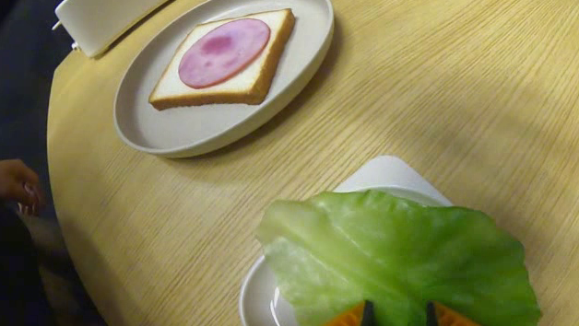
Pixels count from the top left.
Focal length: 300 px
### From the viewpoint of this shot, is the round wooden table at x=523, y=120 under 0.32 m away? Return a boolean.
true

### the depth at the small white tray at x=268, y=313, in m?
Around 0.160 m.

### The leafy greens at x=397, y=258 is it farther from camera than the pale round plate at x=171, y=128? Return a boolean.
false

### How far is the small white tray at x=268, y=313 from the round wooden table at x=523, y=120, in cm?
Estimated: 22.0 cm.

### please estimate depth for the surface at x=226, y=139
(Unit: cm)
Around 20.5 cm.

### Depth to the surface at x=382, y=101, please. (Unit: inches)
About 7.8 in.

